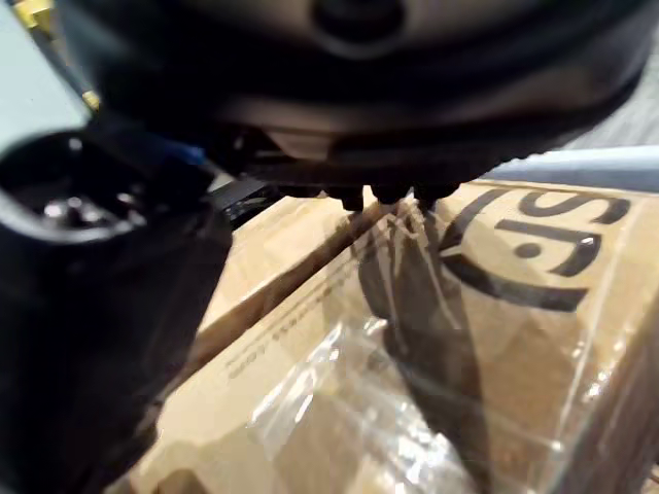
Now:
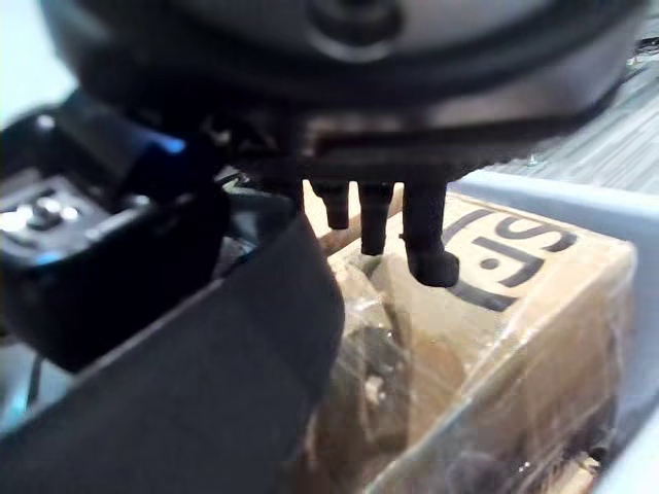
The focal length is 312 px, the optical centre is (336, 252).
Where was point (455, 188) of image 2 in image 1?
hidden
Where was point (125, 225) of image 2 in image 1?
moved
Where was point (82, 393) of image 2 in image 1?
on the gripper
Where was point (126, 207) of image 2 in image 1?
moved
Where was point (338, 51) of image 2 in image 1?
moved
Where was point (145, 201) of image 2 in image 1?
moved
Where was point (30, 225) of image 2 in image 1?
moved
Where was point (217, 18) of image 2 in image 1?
on the gripper
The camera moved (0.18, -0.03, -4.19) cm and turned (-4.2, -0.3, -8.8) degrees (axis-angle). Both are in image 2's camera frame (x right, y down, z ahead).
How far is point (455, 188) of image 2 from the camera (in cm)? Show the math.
In image 1: hidden, so can't triangulate
Depth by eye ≈ 28.9 cm
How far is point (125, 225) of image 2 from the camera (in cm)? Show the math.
In image 1: it moved, so can't triangulate
Depth by eye ≈ 4.7 cm
